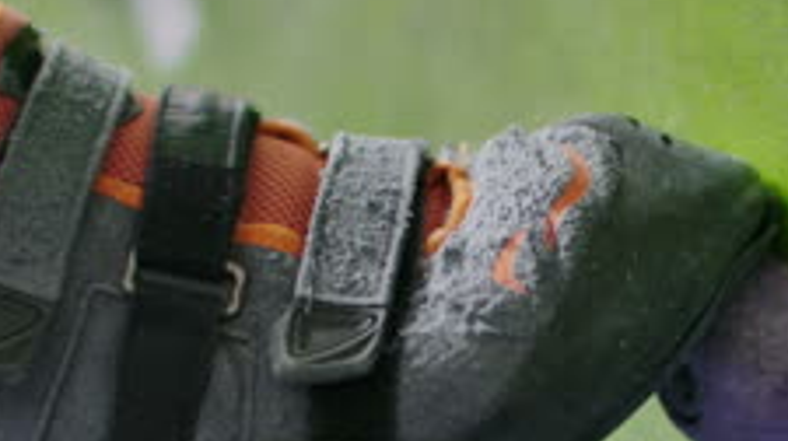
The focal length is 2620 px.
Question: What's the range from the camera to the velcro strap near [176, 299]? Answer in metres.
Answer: In camera coordinates, the velcro strap near [176, 299] has a depth of 0.555 metres.

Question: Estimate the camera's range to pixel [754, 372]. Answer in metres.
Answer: In camera coordinates, pixel [754, 372] has a depth of 0.590 metres.

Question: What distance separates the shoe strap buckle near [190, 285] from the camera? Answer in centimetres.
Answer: The estimated depth of the shoe strap buckle near [190, 285] from the camera is 55.5 centimetres.

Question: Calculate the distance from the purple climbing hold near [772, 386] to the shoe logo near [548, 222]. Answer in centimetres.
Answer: The purple climbing hold near [772, 386] and the shoe logo near [548, 222] are 7.3 centimetres apart.

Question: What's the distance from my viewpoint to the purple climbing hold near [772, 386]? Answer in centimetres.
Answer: The range from the camera to the purple climbing hold near [772, 386] is 59.1 centimetres.

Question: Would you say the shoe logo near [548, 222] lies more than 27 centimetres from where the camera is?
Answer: Yes.

